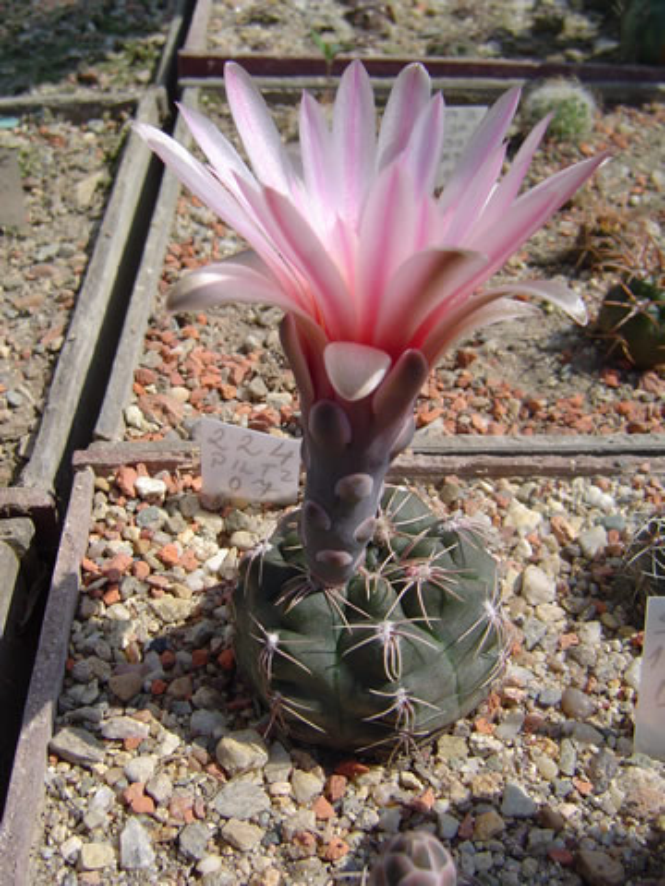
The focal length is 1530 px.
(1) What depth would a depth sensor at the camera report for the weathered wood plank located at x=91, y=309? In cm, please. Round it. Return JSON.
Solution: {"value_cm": 46}
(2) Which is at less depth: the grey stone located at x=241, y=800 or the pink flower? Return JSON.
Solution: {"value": "pink flower"}
